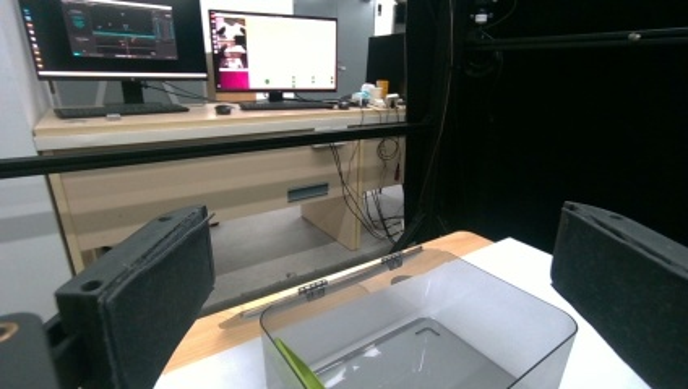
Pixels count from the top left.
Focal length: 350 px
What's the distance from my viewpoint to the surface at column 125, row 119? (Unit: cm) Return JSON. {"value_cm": 123.2}
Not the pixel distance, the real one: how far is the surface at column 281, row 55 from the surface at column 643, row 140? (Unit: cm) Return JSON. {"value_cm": 143.7}
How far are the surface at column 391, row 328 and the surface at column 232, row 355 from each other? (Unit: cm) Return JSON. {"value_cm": 18.5}
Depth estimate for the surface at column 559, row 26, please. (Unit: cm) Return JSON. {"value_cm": 115.6}
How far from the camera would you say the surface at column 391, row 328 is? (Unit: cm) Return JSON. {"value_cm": 42.5}
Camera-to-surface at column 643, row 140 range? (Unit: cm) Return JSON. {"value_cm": 104.4}
